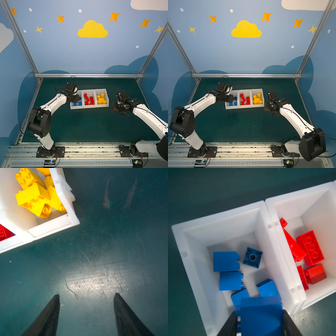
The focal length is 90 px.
Q: Work out how far the gripper fingertips are from the red bricks at 310,248.
[a] 4.0 centimetres
[b] 16.9 centimetres
[c] 8.3 centimetres
A: [b]
